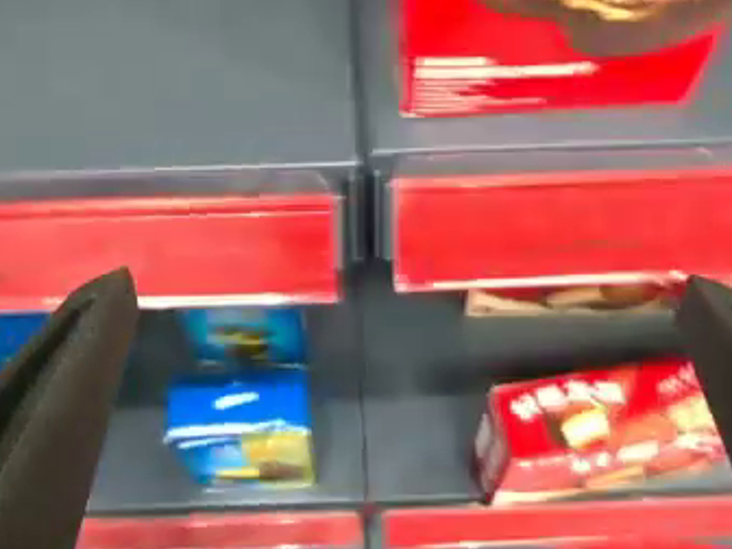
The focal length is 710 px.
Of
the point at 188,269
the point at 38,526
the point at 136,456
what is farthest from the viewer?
the point at 136,456

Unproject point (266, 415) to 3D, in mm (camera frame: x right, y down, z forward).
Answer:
(-66, 94, 468)

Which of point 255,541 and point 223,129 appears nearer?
point 223,129

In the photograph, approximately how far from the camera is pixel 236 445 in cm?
48.2

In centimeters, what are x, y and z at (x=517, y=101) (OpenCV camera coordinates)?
(4.8, -5.4, 22.9)

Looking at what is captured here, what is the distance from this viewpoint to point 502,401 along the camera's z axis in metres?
0.49

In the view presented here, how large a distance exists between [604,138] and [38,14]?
8.19 inches

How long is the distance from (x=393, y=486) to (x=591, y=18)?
43.8cm

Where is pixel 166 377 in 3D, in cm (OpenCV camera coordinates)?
(-17.3, 9.0, 61.4)

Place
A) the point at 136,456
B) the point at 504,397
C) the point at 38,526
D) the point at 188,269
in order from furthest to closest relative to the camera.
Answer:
1. the point at 136,456
2. the point at 504,397
3. the point at 188,269
4. the point at 38,526

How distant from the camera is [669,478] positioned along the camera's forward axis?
0.55 m

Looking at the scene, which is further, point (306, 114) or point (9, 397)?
point (306, 114)

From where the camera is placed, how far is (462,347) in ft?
2.06

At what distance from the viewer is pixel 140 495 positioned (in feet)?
1.84

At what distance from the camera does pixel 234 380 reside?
0.48m

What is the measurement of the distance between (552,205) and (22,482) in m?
0.18

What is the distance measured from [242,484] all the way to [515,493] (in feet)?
0.69

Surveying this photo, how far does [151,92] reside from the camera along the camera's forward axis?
0.24 metres

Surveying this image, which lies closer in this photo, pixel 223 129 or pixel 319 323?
pixel 223 129

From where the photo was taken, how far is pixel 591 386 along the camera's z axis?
0.49m

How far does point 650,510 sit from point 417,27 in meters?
0.49

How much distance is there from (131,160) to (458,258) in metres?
0.11

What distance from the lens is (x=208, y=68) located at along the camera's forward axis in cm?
25.0
